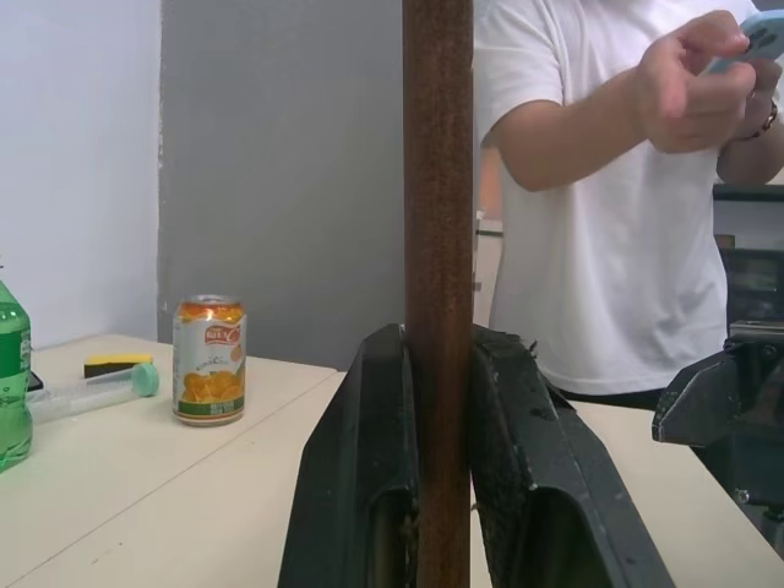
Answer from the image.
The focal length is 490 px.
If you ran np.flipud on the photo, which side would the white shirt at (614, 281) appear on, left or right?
right
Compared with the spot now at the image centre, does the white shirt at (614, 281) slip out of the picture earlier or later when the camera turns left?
earlier
